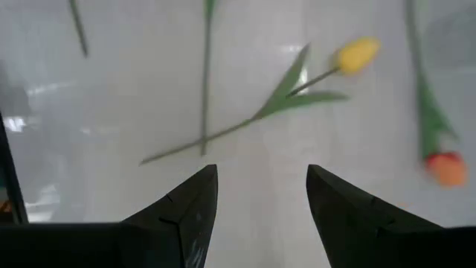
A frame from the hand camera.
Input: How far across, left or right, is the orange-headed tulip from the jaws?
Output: right by 0.247 meters
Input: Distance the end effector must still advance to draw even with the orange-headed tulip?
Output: 0.170 meters
